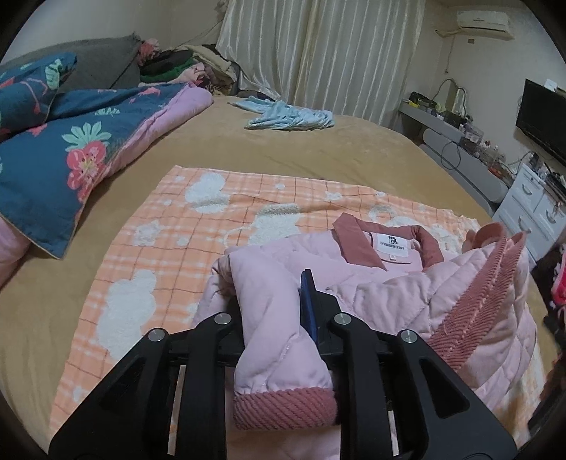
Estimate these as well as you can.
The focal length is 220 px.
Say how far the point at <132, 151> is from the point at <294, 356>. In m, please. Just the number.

0.634

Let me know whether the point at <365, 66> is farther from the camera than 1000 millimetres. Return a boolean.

true

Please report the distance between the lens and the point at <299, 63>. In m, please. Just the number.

1.905

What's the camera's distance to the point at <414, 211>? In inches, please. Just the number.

19.4

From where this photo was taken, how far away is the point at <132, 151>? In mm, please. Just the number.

471

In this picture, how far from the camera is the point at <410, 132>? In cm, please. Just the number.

226.4

